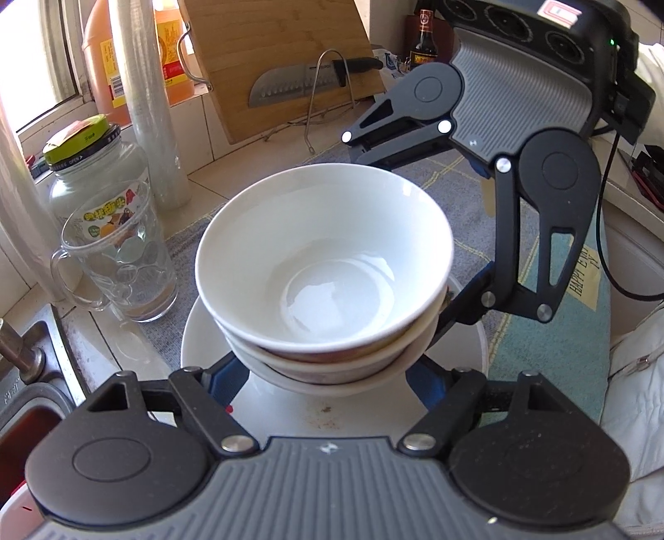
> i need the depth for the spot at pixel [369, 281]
about 157 mm
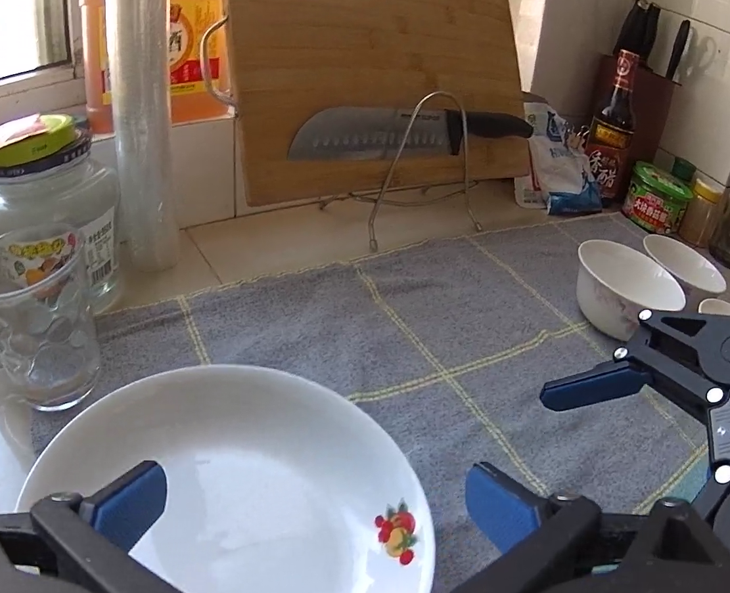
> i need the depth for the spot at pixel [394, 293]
about 412 mm
